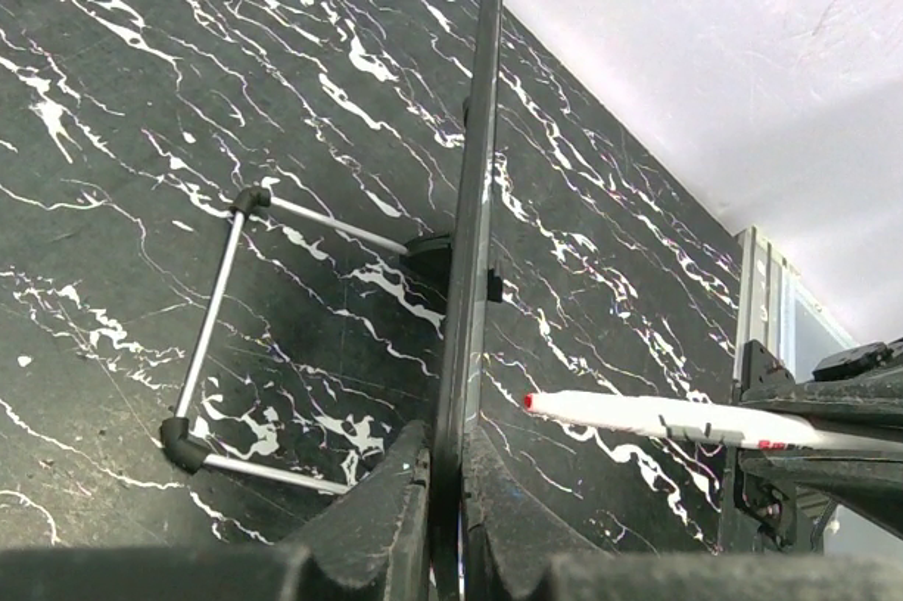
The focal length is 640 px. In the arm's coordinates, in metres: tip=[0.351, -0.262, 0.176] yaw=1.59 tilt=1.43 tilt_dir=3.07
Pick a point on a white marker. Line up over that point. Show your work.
White marker: pixel (706, 423)
Spot straight below the gripper: (224, 563)
Offset right in the image ≈ 0.057 m
Offset up in the image ≈ 0.006 m
Image right, in the arm's axes = (cos(yaw), sin(yaw)) = (cos(1.59), sin(1.59)) = (-0.019, 1.000)
Image up, in the arm's axes = (-sin(yaw), cos(yaw)) = (-1.000, -0.019)
Move = offset right × image right + offset up × image up = 0.057 × (-0.019, 1.000) + 0.006 × (-1.000, -0.019) = (-0.007, 0.057) m
New position = tip + move = (0.351, -0.262) + (-0.007, 0.057) = (0.344, -0.205) m
Length of the move = √((-0.007)² + 0.057²) = 0.057 m
Lined up before moving (within 0.02 m)? 0.057 ≥ 0.02, so no
